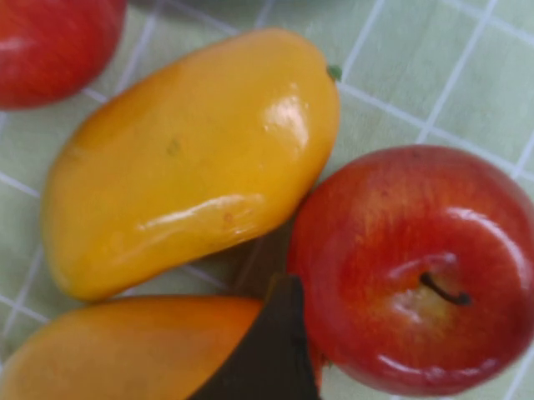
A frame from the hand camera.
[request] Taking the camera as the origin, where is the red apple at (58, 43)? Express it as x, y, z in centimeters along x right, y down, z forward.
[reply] [-6.4, -5.1, 15.9]
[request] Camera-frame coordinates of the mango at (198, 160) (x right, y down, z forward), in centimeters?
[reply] [-2.0, -1.4, 15.4]
